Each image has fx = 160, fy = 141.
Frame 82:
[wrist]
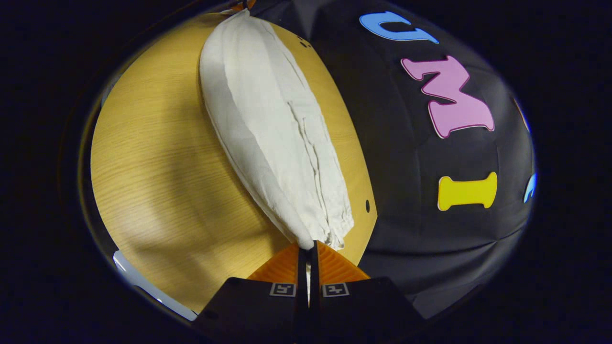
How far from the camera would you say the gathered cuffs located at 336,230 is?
30.7 centimetres.
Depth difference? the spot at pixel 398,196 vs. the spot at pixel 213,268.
48.7 centimetres.
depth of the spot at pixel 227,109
13.5 centimetres.
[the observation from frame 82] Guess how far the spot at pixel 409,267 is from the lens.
50.0 centimetres.
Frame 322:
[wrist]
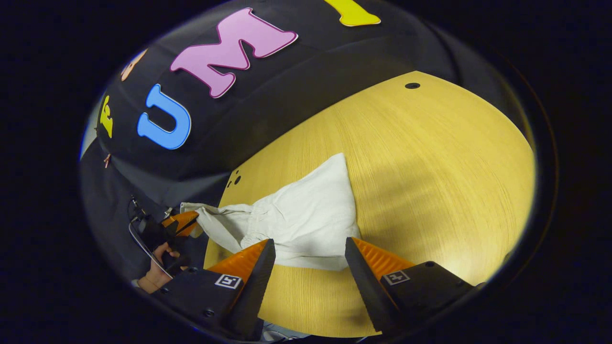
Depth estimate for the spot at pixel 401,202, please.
20.5 centimetres.
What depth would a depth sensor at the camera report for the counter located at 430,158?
20.5 centimetres.
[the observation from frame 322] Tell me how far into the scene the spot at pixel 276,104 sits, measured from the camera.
54.1 centimetres.
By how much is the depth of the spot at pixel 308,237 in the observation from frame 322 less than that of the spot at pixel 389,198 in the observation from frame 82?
38.7 centimetres.
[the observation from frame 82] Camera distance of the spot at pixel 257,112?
20.4 centimetres.
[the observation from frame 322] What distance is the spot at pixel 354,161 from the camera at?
32.2 centimetres.
